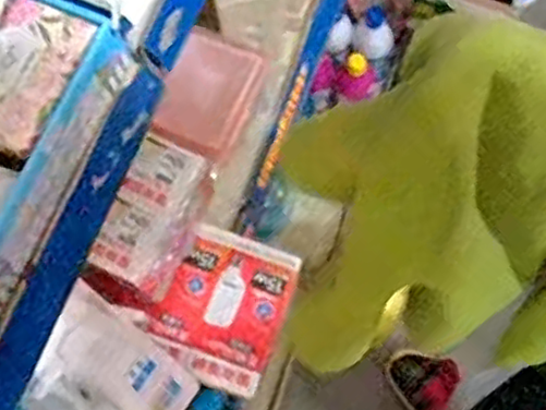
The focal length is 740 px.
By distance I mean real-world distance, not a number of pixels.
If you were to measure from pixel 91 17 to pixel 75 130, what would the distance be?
0.242 ft

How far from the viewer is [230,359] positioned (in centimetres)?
71.8

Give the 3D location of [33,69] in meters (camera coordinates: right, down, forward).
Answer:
(-0.152, -0.087, 0.469)

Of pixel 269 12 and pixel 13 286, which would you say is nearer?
pixel 13 286

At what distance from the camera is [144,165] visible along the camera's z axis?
629mm

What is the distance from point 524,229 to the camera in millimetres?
300

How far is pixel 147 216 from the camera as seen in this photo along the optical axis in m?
0.62

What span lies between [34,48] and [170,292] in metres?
0.32

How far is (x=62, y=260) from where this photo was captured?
1.734ft

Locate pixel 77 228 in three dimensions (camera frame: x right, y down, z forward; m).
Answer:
(-0.136, 0.015, 0.529)

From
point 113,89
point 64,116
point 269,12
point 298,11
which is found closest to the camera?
point 64,116

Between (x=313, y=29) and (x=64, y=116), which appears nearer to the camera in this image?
(x=64, y=116)

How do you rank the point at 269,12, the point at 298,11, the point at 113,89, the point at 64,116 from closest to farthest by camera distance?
the point at 64,116 → the point at 113,89 → the point at 269,12 → the point at 298,11

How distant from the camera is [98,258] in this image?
0.61 m

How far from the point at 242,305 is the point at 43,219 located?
27.6 cm

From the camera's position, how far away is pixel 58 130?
0.47 meters

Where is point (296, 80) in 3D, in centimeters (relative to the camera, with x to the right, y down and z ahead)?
(3.1, -16.2, 94.0)

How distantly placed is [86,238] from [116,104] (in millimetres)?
98

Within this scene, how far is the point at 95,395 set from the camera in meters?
0.71

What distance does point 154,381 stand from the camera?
682 mm

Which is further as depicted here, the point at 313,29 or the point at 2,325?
the point at 313,29

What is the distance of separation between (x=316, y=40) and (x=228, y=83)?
0.25 meters

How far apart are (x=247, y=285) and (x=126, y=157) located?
9.04 inches
